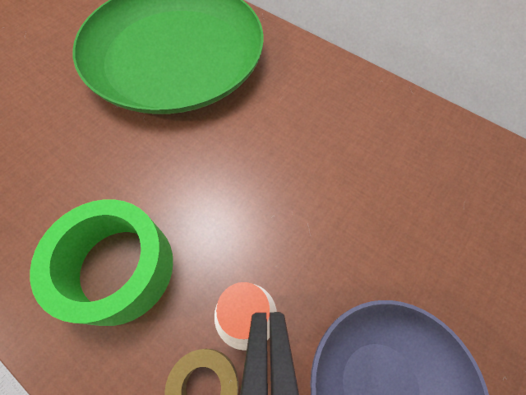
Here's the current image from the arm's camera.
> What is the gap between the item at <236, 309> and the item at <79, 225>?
~6.6 centimetres.
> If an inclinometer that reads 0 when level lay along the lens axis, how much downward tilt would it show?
~64°.
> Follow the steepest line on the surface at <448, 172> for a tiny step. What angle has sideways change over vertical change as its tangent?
~90°.
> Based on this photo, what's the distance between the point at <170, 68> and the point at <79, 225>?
~25.1 centimetres.
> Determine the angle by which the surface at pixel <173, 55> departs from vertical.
~90°.
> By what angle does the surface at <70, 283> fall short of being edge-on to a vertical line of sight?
~0°.
